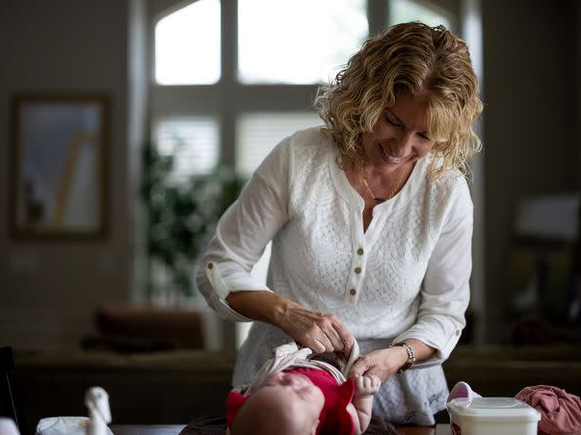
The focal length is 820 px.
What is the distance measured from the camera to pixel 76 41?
6.96 m

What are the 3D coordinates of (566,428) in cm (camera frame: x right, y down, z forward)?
(45, 34, 134)

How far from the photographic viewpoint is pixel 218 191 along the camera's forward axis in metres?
7.17

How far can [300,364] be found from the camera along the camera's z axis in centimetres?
142

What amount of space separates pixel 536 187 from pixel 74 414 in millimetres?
5597

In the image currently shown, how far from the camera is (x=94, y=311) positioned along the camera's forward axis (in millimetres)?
6735

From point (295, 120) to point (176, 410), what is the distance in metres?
5.38

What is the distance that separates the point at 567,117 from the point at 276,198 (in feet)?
19.9

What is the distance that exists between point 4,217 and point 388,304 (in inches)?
231

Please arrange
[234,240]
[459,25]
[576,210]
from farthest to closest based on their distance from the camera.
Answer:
[459,25], [576,210], [234,240]

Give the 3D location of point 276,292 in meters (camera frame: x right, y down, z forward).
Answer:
(-0.03, 0.16, 1.77)

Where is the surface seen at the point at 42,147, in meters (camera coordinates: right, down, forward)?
(-2.08, -0.59, 6.93)

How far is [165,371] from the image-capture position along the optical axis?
95.9 inches

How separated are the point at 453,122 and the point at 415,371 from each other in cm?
52

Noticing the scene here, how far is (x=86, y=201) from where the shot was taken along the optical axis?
690cm

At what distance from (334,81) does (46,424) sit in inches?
35.6

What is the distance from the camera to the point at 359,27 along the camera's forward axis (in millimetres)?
7573

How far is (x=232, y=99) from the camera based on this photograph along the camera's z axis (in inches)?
299

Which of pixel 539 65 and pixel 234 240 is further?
pixel 539 65

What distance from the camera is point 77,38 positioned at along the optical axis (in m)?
6.96

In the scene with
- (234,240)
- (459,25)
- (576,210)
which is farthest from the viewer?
(459,25)

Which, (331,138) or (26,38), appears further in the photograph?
(26,38)
